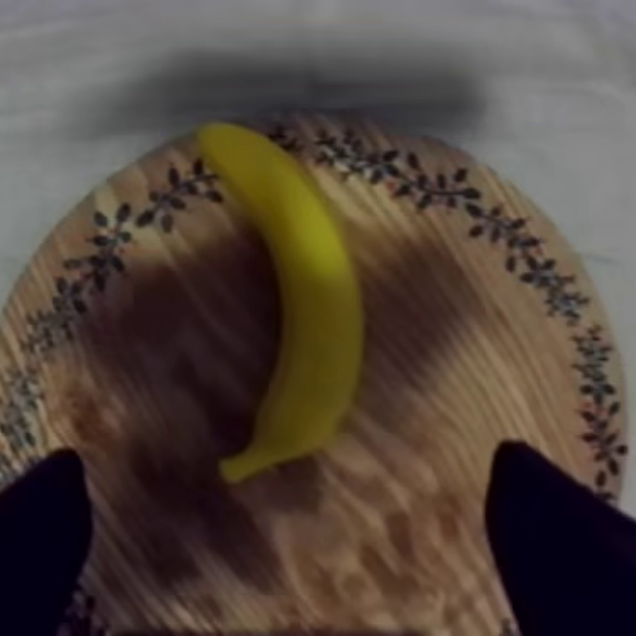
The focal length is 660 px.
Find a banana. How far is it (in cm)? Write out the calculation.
Pixel: (310, 396)
Endpoints: (275, 145), (295, 457)
Size in pixels = sqrt((295 - 275)**2 + (457 - 145)**2) = 313 px
Physical size ~ 12.5 cm
Distance from the camera = focal length * physical size / size in pixels = 660 * 12.5 / 313 = 26.4 cm
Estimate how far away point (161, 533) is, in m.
0.278
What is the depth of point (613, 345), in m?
0.293
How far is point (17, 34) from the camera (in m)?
0.262
